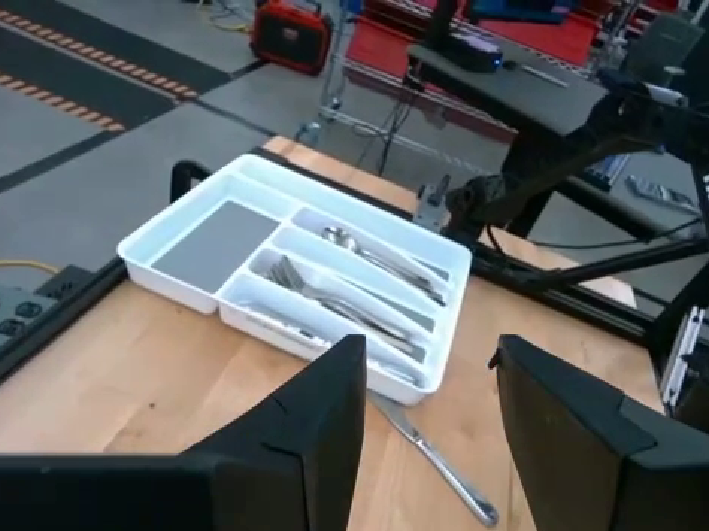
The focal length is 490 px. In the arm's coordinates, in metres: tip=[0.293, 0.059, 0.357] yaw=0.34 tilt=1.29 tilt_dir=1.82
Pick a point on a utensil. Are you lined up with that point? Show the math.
Utensil: pixel (481, 507)
Spot straight below the gripper: below the image
Offset right in the image: about 0.192 m
Offset up in the image: about 0.169 m
Image right, in the arm's axes = (cos(yaw), sin(yaw)) = (cos(0.34), sin(0.34)) = (0.943, 0.333)
Image up, in the arm's axes = (-sin(yaw), cos(yaw)) = (-0.333, 0.943)
Move = offset right * image right + offset up * image up = 0.192 * (0.943, 0.333) + 0.169 * (-0.333, 0.943) = (0.125, 0.223) m
Target = tip + move = (0.293, 0.059) + (0.125, 0.223) = (0.418, 0.282) m
Length of the move = sqrt(0.125^2 + 0.223^2) = 0.256 m
Lined up (within 0.02 m)? 0.256 >= 0.02, so no
